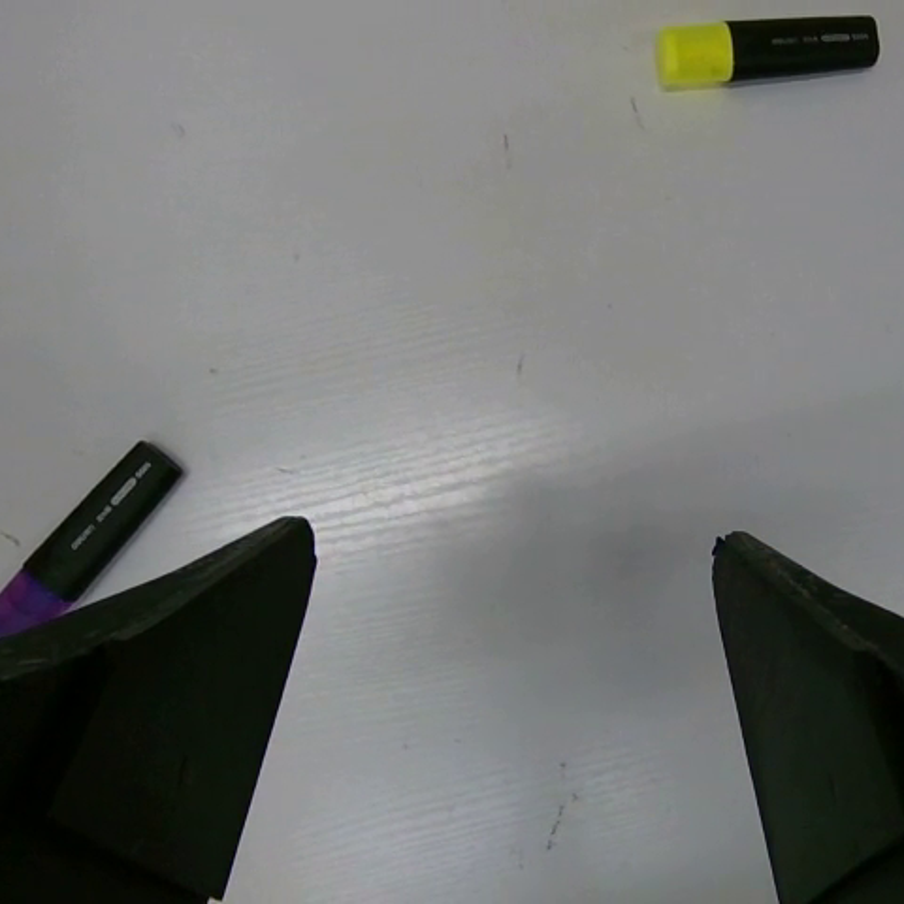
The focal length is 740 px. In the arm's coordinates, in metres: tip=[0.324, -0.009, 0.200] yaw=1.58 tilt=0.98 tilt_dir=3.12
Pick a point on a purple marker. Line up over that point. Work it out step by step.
Purple marker: at (78, 537)
Where the gripper would land: (511, 535)
Gap right in the picture: about -0.188 m
Gap up in the picture: about -0.002 m
Picture right, in the arm's axes = (cos(yaw), sin(yaw)) = (cos(1.58), sin(1.58)) = (-0.009, 1.000)
Picture up, in the arm's axes = (-sin(yaw), cos(yaw)) = (-1.000, -0.009)
Move = gap right * picture right + gap up * picture up = -0.188 * (-0.009, 1.000) + (-0.002) * (-1.000, -0.009) = (0.004, -0.188) m
Target = tip + move = (0.324, -0.009) + (0.004, -0.188) = (0.328, -0.197) m
Length of the move = sqrt(0.004^2 + (-0.188)^2) = 0.188 m
Already lined up (within 0.02 m)? 0.188 >= 0.02, so no
